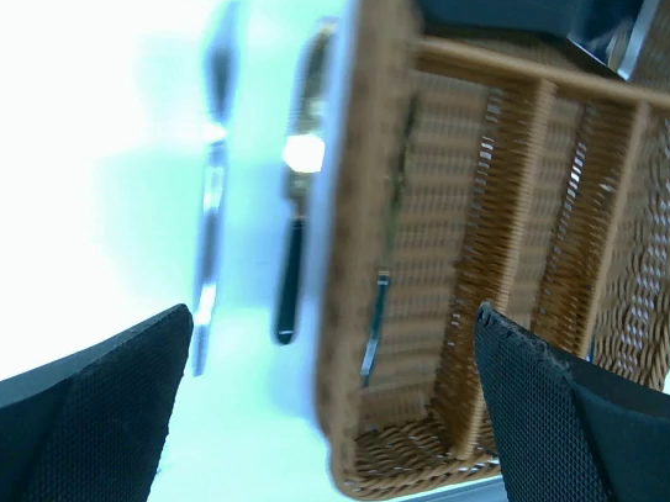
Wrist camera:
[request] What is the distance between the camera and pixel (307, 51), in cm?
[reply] Approximately 27.3 cm
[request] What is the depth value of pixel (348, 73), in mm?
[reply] Approximately 280 mm
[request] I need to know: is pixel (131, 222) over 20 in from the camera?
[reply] No
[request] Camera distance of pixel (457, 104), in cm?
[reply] Approximately 30.9 cm
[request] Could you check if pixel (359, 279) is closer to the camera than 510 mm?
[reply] Yes
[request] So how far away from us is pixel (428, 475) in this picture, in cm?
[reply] Approximately 31.4 cm
